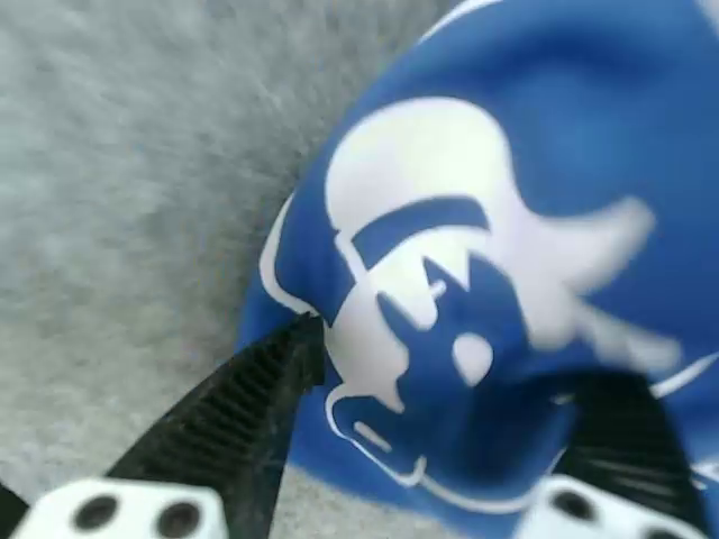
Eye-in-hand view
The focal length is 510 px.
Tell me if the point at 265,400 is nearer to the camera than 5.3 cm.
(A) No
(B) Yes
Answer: A
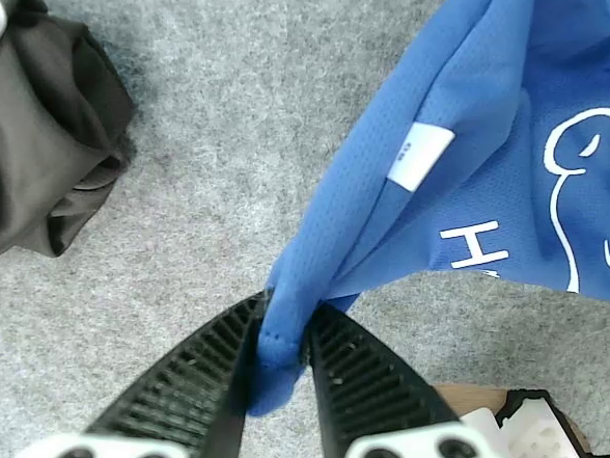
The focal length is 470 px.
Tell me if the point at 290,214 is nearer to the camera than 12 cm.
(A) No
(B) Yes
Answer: A
